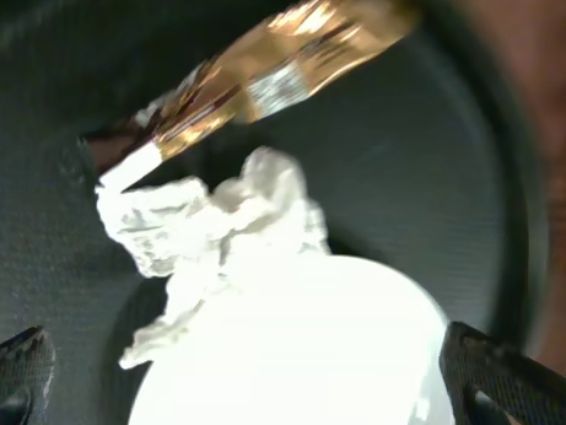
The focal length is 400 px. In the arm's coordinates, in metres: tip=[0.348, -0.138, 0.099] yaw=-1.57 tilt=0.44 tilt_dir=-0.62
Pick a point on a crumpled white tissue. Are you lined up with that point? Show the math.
Crumpled white tissue: pixel (214, 229)
Going straight down, the gripper lands at: (195, 257)
Gap right in the picture ~ 0.009 m
Gap up in the picture ~ 0.013 m
Picture right, in the arm's axes = (cos(yaw), sin(yaw)) = (cos(-1.57), sin(-1.57)) = (0.001, -1.000)
Picture up, in the arm's axes = (-sin(yaw), cos(yaw)) = (1.000, 0.001)
Move = gap right * picture right + gap up * picture up = 0.009 * (0.001, -1.000) + 0.013 * (1.000, 0.001) = (0.013, -0.009) m
Target = tip + move = (0.348, -0.138) + (0.013, -0.009) = (0.361, -0.147) m
Distance to move = sqrt(0.013**2 + (-0.009)**2) = 0.016 m
Lined up (within 0.02 m)? 0.016 < 0.02, so yes
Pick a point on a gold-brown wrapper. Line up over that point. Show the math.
Gold-brown wrapper: pixel (263, 74)
Going straight down, the gripper lands at: (195, 257)
Gap right in the picture ~ 0.029 m
Gap up in the picture ~ 0.083 m
Picture right, in the arm's axes = (cos(yaw), sin(yaw)) = (cos(-1.57), sin(-1.57)) = (0.001, -1.000)
Picture up, in the arm's axes = (-sin(yaw), cos(yaw)) = (1.000, 0.001)
Move = gap right * picture right + gap up * picture up = 0.029 * (0.001, -1.000) + 0.083 * (1.000, 0.001) = (0.083, -0.029) m
Target = tip + move = (0.348, -0.138) + (0.083, -0.029) = (0.431, -0.167) m
Distance to move = sqrt(0.083**2 + (-0.029)**2) = 0.088 m
Lined up to begin with (within 0.02 m)? 0.088 >= 0.02, so no
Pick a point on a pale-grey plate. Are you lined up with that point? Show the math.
Pale-grey plate: pixel (286, 350)
Going straight down, the gripper lands at: (195, 257)
Gap right in the picture ~ 0.049 m
Gap up in the picture ~ -0.055 m
Picture right, in the arm's axes = (cos(yaw), sin(yaw)) = (cos(-1.57), sin(-1.57)) = (0.001, -1.000)
Picture up, in the arm's axes = (-sin(yaw), cos(yaw)) = (1.000, 0.001)
Move = gap right * picture right + gap up * picture up = 0.049 * (0.001, -1.000) + (-0.055) * (1.000, 0.001) = (-0.055, -0.049) m
Target = tip + move = (0.348, -0.138) + (-0.055, -0.049) = (0.293, -0.187) m
Distance to move = sqrt((-0.055)**2 + (-0.049)**2) = 0.074 m
Lined up (within 0.02 m)? 0.074 >= 0.02, so no
